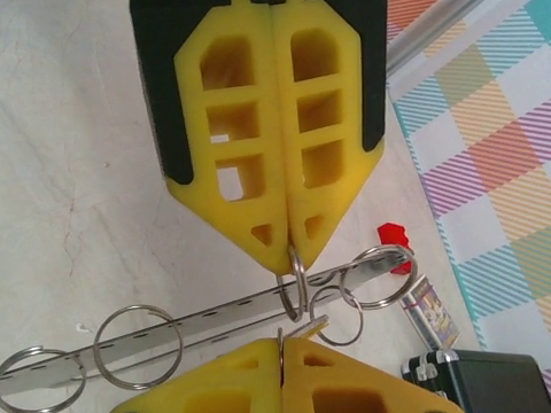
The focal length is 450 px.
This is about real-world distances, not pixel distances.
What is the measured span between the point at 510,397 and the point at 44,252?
0.47 m

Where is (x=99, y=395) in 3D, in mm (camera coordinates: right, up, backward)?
(-113, -121, -289)

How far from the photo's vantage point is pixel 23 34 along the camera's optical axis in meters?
0.38

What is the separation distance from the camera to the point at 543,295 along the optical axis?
61.8 centimetres

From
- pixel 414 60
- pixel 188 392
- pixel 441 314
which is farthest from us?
pixel 414 60

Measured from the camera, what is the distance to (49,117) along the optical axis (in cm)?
36.0

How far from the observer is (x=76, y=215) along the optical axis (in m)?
0.34

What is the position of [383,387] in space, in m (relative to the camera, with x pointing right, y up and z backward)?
(0.017, -0.028, -0.071)

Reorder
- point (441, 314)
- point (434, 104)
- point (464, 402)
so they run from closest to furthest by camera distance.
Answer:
point (464, 402)
point (441, 314)
point (434, 104)

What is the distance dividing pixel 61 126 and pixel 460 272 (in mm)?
608

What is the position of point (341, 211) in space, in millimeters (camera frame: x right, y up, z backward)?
(16, -1, -108)

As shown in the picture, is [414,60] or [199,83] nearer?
[199,83]

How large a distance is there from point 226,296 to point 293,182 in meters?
0.30

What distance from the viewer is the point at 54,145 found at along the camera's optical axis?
351 millimetres

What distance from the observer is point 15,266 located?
29.2 cm

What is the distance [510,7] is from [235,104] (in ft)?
2.72

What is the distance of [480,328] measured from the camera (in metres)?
0.67

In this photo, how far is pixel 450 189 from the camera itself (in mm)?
758

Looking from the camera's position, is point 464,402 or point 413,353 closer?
point 464,402

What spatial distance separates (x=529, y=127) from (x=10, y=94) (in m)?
0.68

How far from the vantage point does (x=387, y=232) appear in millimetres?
585

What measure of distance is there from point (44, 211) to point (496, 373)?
47.1 centimetres

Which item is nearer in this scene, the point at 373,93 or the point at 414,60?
the point at 373,93
